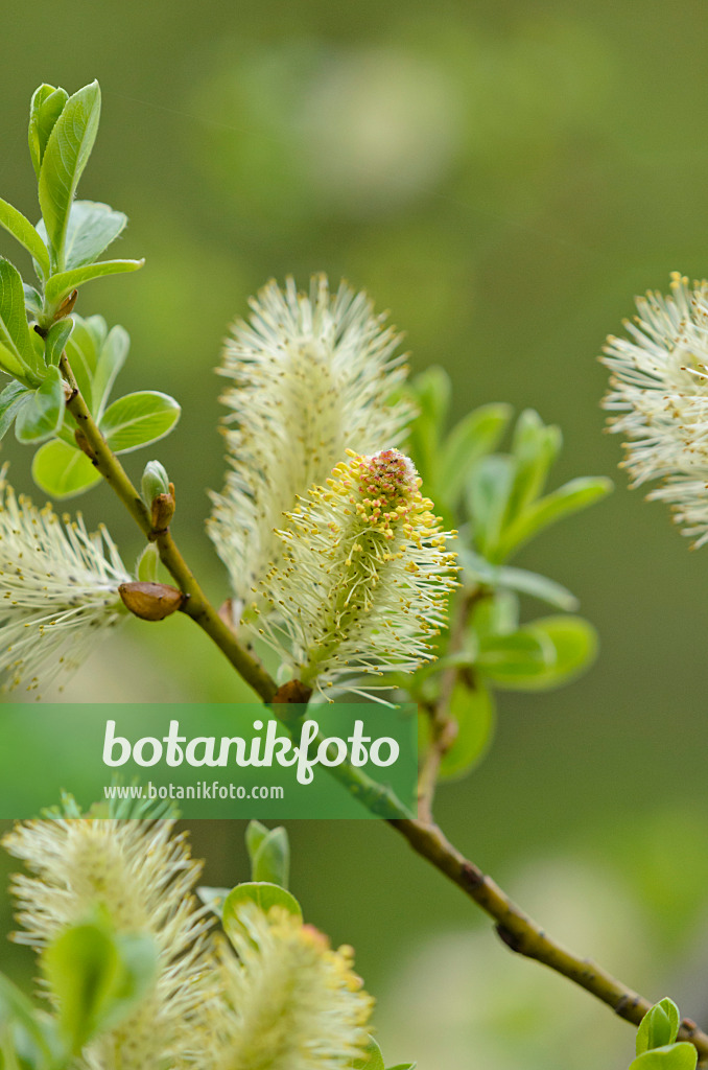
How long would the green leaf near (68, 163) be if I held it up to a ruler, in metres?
roughly 0.020 metres

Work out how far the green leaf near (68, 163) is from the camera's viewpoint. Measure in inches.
roughly 6.5 inches

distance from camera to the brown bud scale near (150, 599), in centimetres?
roughly 17.6 centimetres

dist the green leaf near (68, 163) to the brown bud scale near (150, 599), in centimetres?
roughly 5.0 centimetres

